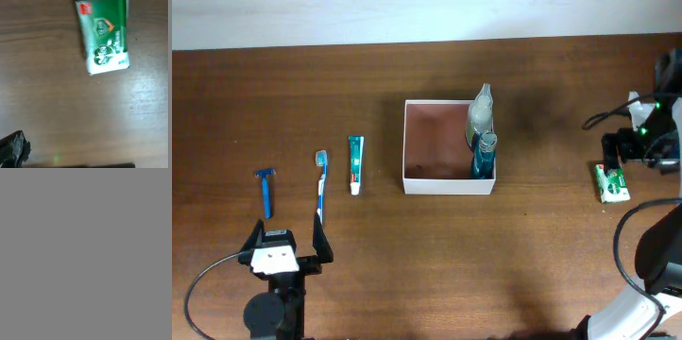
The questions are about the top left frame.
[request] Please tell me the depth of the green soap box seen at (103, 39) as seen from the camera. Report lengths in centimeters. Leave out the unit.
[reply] 17.3
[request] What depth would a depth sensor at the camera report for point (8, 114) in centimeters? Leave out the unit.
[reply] 27.7
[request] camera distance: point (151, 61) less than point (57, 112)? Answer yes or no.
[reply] Yes.
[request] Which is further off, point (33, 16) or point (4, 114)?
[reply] point (4, 114)
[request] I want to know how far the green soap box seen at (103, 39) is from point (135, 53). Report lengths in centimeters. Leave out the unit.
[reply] 6.6
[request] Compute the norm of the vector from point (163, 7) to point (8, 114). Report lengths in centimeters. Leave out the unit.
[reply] 29.2
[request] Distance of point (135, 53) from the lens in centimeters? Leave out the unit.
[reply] 21.4
